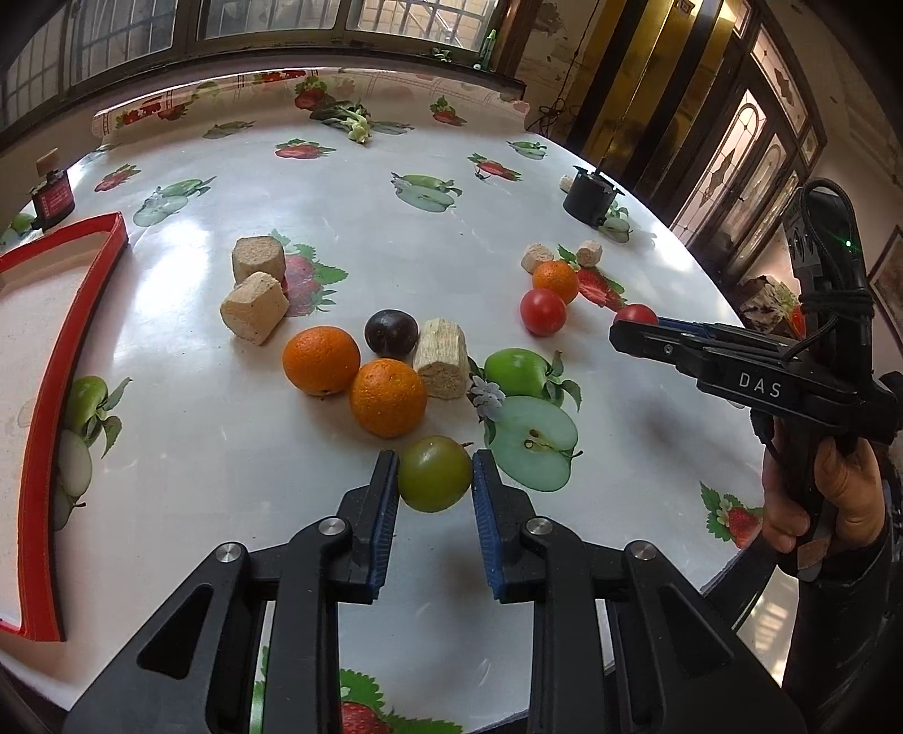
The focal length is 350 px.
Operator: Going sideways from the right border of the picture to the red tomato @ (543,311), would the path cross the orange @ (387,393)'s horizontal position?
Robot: no
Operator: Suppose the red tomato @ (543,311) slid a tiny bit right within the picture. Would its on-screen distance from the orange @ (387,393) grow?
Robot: yes
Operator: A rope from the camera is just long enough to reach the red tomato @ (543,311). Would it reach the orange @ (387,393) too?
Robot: yes
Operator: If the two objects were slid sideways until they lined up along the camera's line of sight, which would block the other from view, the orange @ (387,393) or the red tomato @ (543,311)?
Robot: the orange
